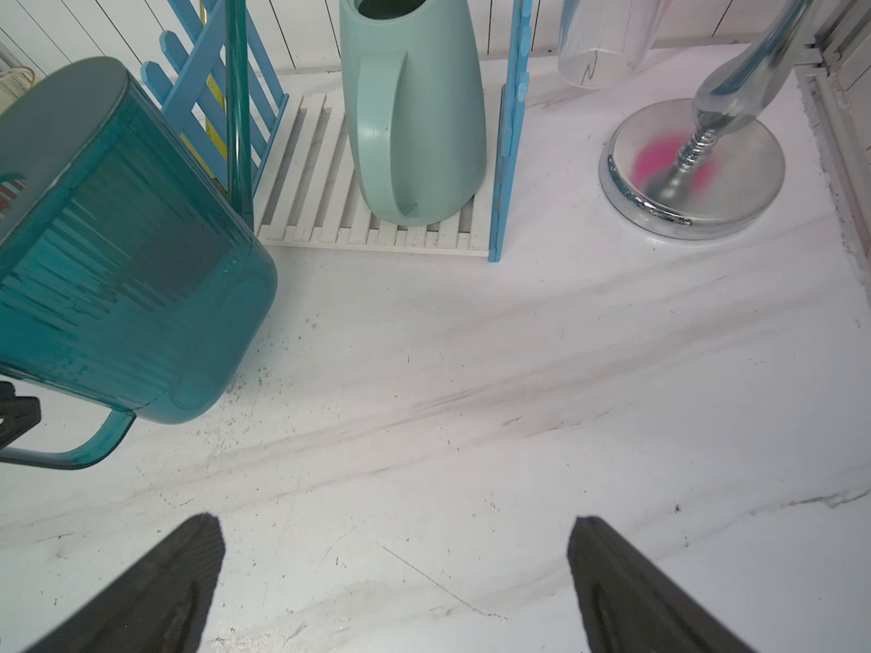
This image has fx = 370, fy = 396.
lateral offset of the dark teal can located at (81, 270) from the gripper fingers, in millimetres?
Answer: 164 to the left
wrist cam says up or down from the tool axis for the pale mint watering can located at (415, 112)?
Answer: up
Range to the pale mint watering can located at (415, 112), in millimetres? Leave out the unit.
Answer: 262
If the gripper moves 60 mm in the direction it points, is it still short of the dark teal can located at (81, 270), or not? Answer yes or no.
Answer: yes
In the gripper's camera frame: up or down to point at the dark teal can located at (81, 270)?
Answer: up
